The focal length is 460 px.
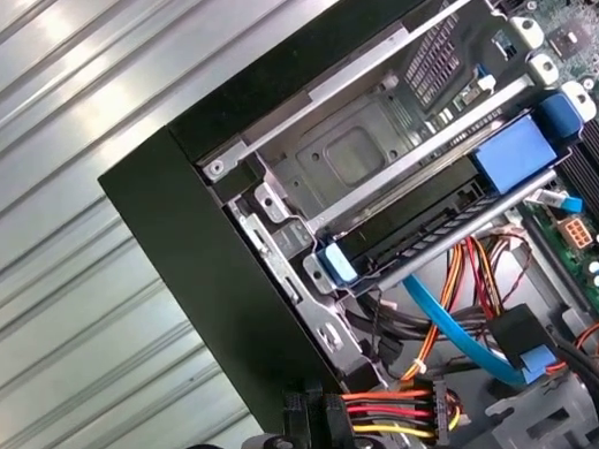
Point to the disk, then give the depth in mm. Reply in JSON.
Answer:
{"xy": [429, 225], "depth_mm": 188}

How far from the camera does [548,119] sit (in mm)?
182

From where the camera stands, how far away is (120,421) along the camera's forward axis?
1.159 ft

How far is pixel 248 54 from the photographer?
0.352 metres

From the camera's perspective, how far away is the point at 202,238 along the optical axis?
0.175m

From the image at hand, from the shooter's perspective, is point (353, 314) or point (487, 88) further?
point (353, 314)

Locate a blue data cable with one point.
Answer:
(453,334)

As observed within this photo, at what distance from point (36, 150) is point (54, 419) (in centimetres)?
21.9

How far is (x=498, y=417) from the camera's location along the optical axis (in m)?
0.282

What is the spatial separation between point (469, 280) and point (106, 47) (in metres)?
0.327

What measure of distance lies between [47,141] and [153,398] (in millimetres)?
223

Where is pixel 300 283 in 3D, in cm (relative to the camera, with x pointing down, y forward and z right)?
(2.3, 17.7, 0.0)

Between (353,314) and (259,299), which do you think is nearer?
(259,299)

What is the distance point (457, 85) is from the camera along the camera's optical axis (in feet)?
0.826

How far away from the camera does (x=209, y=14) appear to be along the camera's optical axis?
0.353 metres

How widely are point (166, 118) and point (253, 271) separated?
22.5 cm

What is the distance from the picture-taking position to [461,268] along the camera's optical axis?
273 millimetres

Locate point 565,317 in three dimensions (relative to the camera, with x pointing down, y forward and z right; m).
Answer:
(0.065, 0.322, 0.187)

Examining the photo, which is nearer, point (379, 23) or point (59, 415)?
point (379, 23)
